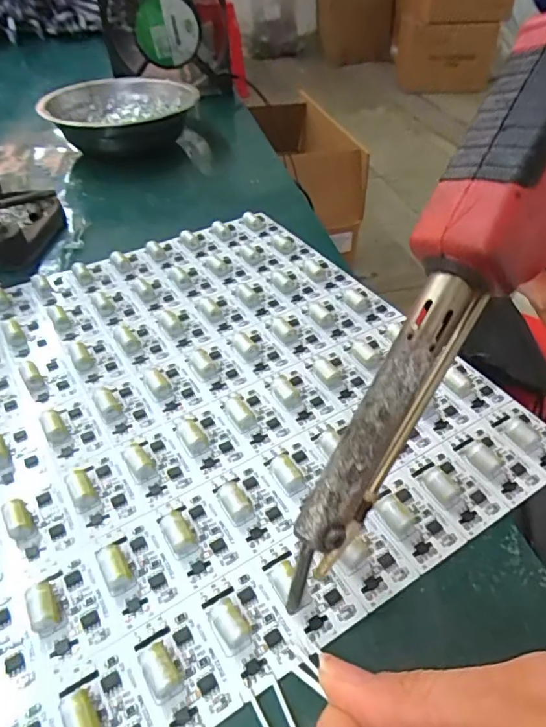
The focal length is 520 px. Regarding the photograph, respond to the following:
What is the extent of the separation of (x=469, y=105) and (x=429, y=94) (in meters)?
0.205

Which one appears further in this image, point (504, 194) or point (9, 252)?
point (9, 252)

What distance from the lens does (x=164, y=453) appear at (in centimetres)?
20.6

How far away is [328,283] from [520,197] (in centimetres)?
15.7

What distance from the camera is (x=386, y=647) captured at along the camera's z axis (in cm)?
15.5

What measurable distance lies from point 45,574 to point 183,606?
48 millimetres

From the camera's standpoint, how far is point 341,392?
229 millimetres

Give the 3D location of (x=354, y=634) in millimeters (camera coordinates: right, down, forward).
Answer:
(25, 83, 158)

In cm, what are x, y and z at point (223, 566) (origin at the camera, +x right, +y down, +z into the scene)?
(-1.7, 6.8, 17.3)

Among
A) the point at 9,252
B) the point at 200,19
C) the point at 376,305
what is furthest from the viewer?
the point at 200,19

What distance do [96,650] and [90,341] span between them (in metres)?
0.146

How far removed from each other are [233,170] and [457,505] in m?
0.324

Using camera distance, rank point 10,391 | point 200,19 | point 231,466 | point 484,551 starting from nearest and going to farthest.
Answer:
1. point 484,551
2. point 231,466
3. point 10,391
4. point 200,19

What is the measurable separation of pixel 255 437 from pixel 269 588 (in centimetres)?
6.2

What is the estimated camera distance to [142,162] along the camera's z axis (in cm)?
41.5

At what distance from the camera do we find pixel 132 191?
384mm

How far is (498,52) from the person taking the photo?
2.203m

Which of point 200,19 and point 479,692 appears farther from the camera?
point 200,19

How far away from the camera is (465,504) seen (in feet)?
0.624

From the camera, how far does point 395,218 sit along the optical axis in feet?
5.673

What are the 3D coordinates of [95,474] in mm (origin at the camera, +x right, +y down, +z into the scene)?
(-68, 43, 199)

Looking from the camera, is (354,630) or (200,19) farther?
(200,19)

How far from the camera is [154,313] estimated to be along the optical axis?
0.886ft
